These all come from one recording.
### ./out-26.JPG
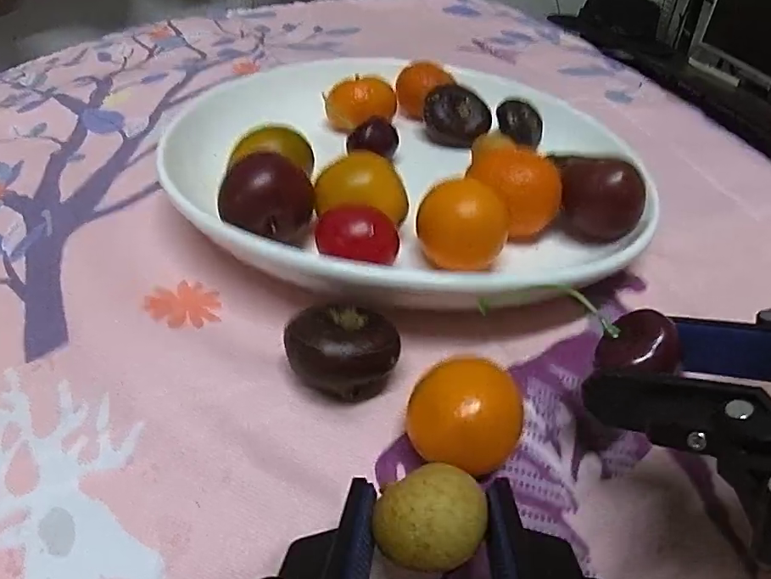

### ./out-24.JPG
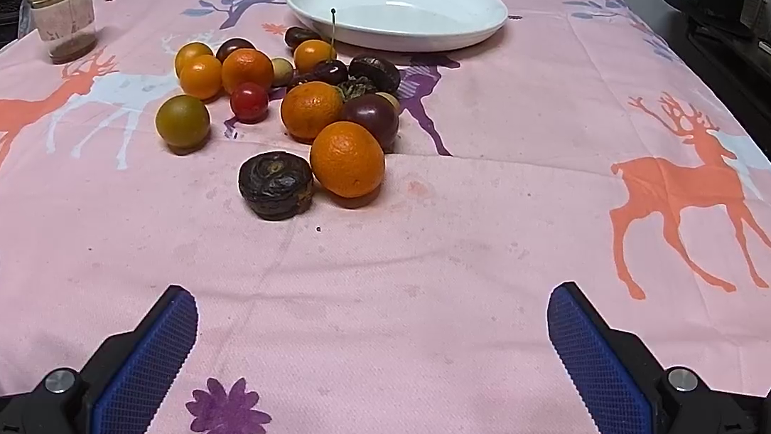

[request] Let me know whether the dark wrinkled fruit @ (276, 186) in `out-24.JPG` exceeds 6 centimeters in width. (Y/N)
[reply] N.
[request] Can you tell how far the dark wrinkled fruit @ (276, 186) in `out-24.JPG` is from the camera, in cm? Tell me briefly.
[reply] Close to 24.0 centimeters.
